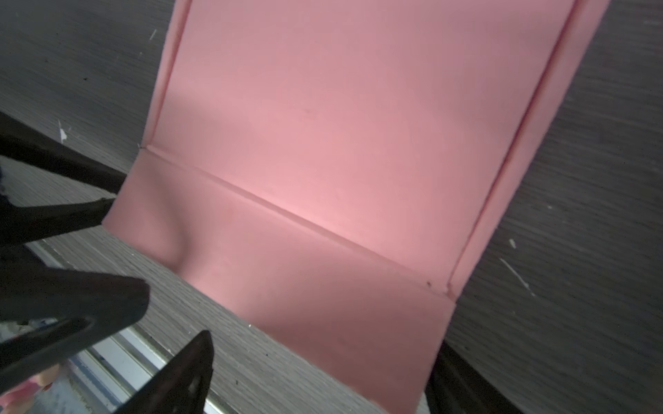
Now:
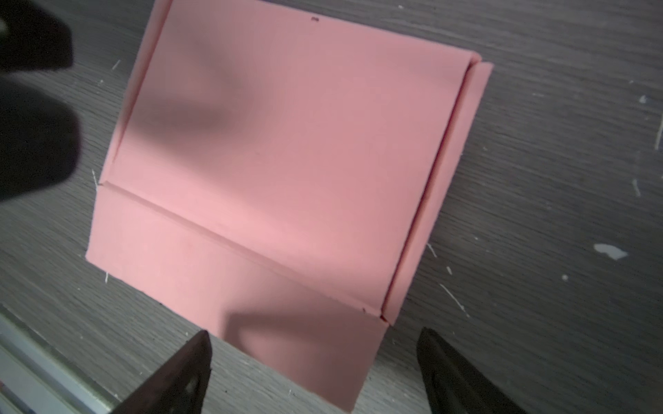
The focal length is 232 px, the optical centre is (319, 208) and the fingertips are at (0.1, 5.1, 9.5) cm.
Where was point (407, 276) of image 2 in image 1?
[477, 250]
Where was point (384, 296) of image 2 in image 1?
[451, 271]
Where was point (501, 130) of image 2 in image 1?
[594, 74]
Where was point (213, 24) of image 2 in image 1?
out of view
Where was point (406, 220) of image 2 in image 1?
[484, 186]
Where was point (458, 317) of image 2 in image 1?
[520, 295]
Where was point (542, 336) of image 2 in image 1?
[630, 322]
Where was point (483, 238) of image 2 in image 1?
[559, 207]
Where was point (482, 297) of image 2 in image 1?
[553, 275]
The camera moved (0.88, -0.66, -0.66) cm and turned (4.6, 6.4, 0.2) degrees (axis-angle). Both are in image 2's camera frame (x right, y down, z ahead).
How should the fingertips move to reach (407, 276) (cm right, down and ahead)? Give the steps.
Same point in image 1: (477, 250)
Lens distortion: small
Without the rotation = (477, 250) rotated by (-4.6, -6.4, -0.2) degrees = (444, 266)
Disparity in x = 444 - 407 = 37 px
Pixels from centre = 444 - 319 = 125 px
Depth = (focal length × move right - pixels from centre × move ahead) / disparity = (232 × 0.88 - 125 × (-0.66)) / 37 = (204.16 - (-82.5)) / 37 = 286.66 / 37 = 7.7 cm
Right of the camera ≈ 2.9 cm
Down from the camera ≈ 2.1 cm
Offset = (right, down, depth) - fingertips = (2.9, 2.1, 7.7) - (0.1, 5.1, 9.5) = (2.8, -3.0, -1.8) cm
Between the fingers? no
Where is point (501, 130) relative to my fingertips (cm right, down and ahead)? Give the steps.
Same point in image 1: (594, 74)
Lens distortion: small
Without the rotation = (594, 74) rotated by (-4.6, -6.4, -0.2) degrees = (530, 110)
Disparity in x = 530 - 501 = 29 px
Pixels from centre = 530 - 319 = 211 px
Depth = (focal length × move right - pixels from centre × move ahead) / disparity = (232 × 0.88 - 211 × (-0.66)) / 29 = (204.16 - (-139.26)) / 29 = 343.42 / 29 = 11.8 cm
Right of the camera ≈ 9.3 cm
Down from the camera ≈ -3.7 cm
Offset = (right, down, depth) - fingertips = (9.3, -3.7, 11.8) - (0.1, 5.1, 9.5) = (9.2, -8.8, 2.3) cm
Between the fingers? no
